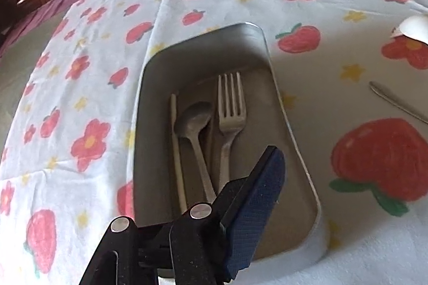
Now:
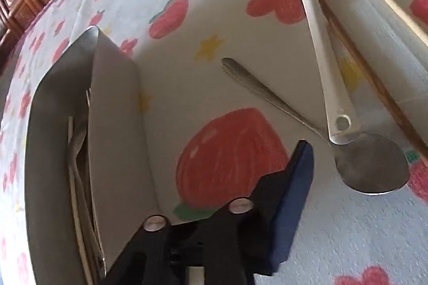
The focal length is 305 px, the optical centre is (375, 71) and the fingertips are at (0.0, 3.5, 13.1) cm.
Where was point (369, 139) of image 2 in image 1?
out of view
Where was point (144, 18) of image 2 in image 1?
[267, 32]
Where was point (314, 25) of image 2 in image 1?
out of view
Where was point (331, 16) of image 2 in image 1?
out of view
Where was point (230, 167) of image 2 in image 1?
[386, 155]
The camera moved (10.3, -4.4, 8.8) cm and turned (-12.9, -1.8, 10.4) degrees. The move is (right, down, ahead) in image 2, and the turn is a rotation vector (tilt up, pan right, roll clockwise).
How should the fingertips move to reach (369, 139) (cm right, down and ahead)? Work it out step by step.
Match in image 1: out of view, so can't triangulate
Estimated depth ~ 14.0 cm
Right of the camera = (x - centre x) * depth / focal length = (369 - 375) * 14.0 / 305 = -0.3 cm
Down from the camera = (y - centre y) * depth / focal length = (139 - 71) * 14.0 / 305 = 3.1 cm
Offset = (right, down, depth) - fingertips = (-0.3, 3.1, 14.0) - (0.0, 3.5, 13.1) = (-0.3, -0.4, 0.9) cm
Would closing now pinch that exact spot? maybe
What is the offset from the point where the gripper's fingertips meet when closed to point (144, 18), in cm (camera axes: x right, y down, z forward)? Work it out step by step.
Match in image 1: (267, 32)
Lens distortion: too large to triangulate
Estimated depth ~ 23.6 cm
Right of the camera ~ -22.9 cm
Down from the camera ~ -5.2 cm
Offset = (right, down, depth) - fingertips = (-22.9, -5.2, 23.6) - (0.0, 3.5, 13.1) = (-22.9, -8.7, 10.5) cm
Would closing now pinch that exact spot? no
